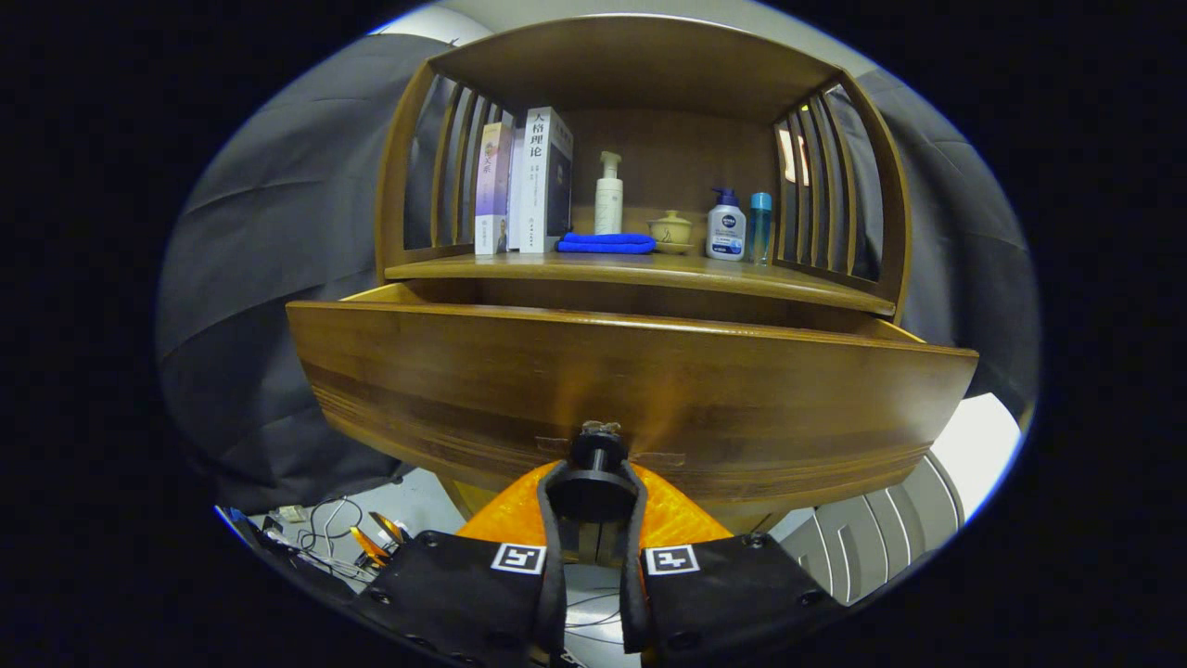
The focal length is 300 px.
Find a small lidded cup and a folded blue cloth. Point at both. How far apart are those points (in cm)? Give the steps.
Small lidded cup: pixel (670, 230), depth ≈ 43.5 cm
Folded blue cloth: pixel (606, 243), depth ≈ 39.8 cm
Difference in the image plane ≈ 11.1 cm
Depth difference = 43.5 − 39.8 = 3.7 cm
Distance = √(difference in the image plane² + depth difference²) = √(11.1² + 3.7²) = 11.7 cm
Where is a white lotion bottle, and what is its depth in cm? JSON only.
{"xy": [726, 225], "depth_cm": 41.8}
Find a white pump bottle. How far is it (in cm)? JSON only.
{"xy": [608, 195], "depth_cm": 41.8}
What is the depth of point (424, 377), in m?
0.14
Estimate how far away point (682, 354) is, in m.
0.12
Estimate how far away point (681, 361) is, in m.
0.12
